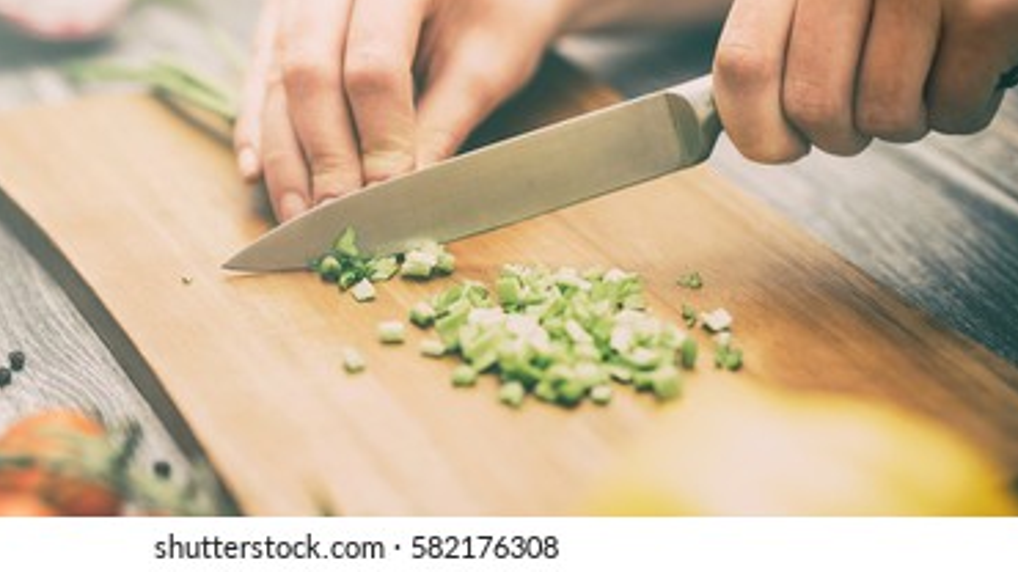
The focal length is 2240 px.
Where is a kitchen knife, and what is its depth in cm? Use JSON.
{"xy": [507, 180], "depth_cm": 60.7}
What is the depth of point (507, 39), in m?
0.686
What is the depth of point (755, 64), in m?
0.583
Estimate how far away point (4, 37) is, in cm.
79.1
